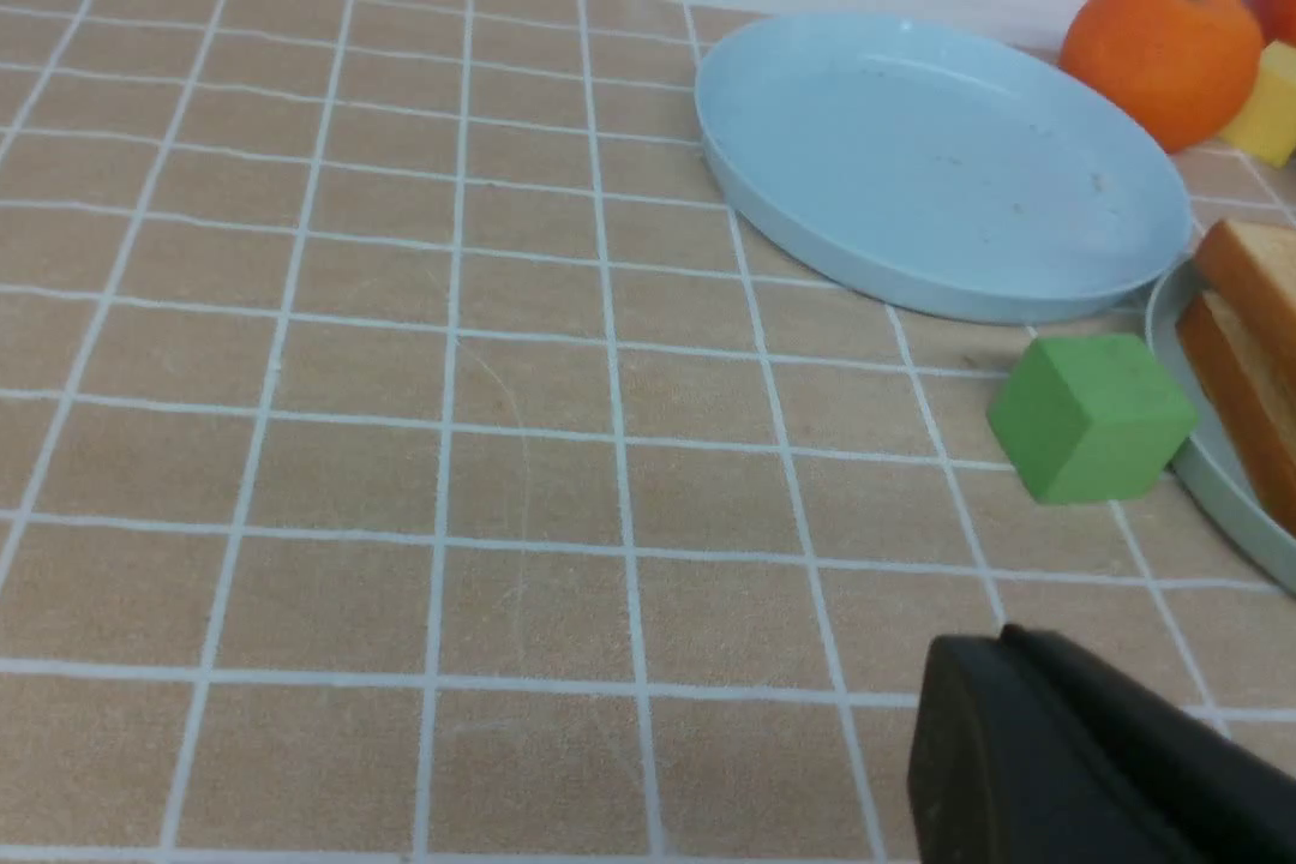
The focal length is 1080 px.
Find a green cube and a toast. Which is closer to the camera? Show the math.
Green cube: at (1091, 413), depth ≈ 28.7 cm
Toast: at (1259, 361), depth ≈ 33.3 cm
Compare the depths: 28.7 < 33.3
Closer to the camera: green cube
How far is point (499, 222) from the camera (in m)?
0.360
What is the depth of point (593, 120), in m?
0.413
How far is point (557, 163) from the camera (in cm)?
38.9
